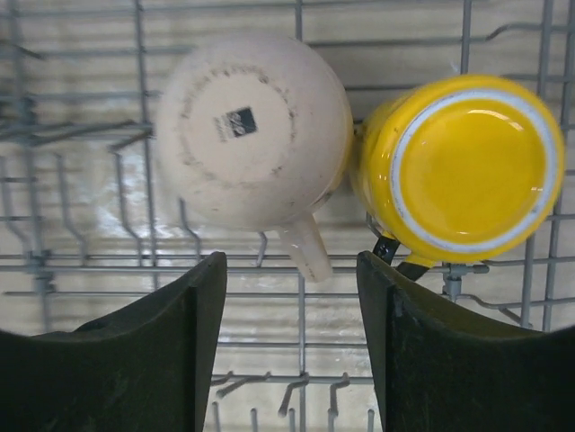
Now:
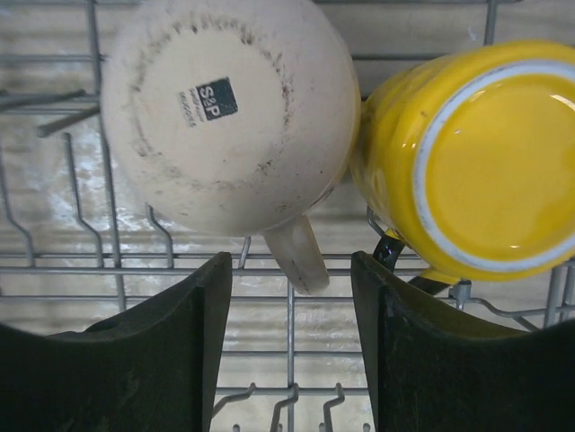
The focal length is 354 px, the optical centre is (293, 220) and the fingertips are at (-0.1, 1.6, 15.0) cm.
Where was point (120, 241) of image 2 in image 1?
[155, 246]
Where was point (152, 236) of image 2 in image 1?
[181, 242]
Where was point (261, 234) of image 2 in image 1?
[275, 229]
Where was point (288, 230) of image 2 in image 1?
[297, 225]
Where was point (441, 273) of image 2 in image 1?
[419, 256]
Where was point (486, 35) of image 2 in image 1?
[462, 67]
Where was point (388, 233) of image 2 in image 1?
[383, 234]
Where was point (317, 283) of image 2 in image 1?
[323, 271]
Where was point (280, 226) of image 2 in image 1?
[290, 220]
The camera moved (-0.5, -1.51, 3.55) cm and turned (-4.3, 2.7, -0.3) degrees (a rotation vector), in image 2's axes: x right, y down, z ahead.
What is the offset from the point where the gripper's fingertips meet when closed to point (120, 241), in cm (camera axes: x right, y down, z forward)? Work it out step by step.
In image 1: (155, 246)
Lens distortion: small
Without the rotation = (155, 246) rotated by (4.3, -2.7, 0.3) degrees = (136, 219)
Disparity in y = 219 − 241 = -22 px
Pixels from centre = 219 − 220 = -1 px
Depth = (focal length × move down − pixels from centre × move ahead) / disparity = (354 × (-1.51) − (-1) × 3.55) / (-22) = (-534.54 − (-3.55)) / (-22) = -530.99 / (-22) = 24.1 cm
Right of the camera = (x − centre x) × depth / focal length = (120 − 293) × 24.1 / 354 = -11.8 cm
Down from the camera = (y − centre y) × depth / focal length = (241 − 220) × 24.1 / 354 = 1.4 cm
From the fingertips = (right, down, depth) − fingertips = (-11.8, 1.4, 24.1) − (-0.1, 1.6, 15.0) = (-11.7, -0.2, 9.1) cm
Between the fingers? no
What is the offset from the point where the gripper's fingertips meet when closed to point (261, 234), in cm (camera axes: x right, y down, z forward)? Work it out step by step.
In image 1: (275, 229)
Lens distortion: small
Without the rotation = (275, 229) rotated by (4.3, -2.7, 0.3) degrees = (258, 202)
Disparity in y = 202 − 234 = -32 px
Pixels from centre = 202 − 220 = -18 px
Depth = (focal length × move down − pixels from centre × move ahead) / disparity = (354 × (-1.51) − (-18) × 3.55) / (-32) = (-534.54 − (-63.9)) / (-32) = -470.64 / (-32) = 14.7 cm
Right of the camera = (x − centre x) × depth / focal length = (261 − 293) × 14.7 / 354 = -1.3 cm
Down from the camera = (y − centre y) × depth / focal length = (234 − 220) × 14.7 / 354 = 0.6 cm
From the fingertips = (right, down, depth) − fingertips = (-1.3, 0.6, 14.7) − (-0.1, 1.6, 15.0) = (-1.2, -1.0, -0.3) cm
Between the fingers? maybe
